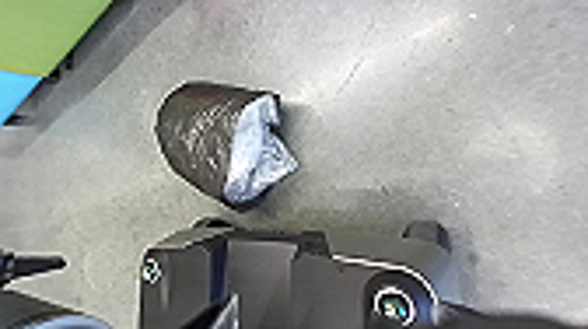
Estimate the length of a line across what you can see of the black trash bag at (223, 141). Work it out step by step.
Actual span ≈ 31.1 cm
Edges: (208, 86), (241, 204)
Span in the image = √((241 - 208)² + (204 - 86)²) = 123 px
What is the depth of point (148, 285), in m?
0.725
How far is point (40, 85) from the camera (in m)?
1.578
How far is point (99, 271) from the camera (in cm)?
135.4
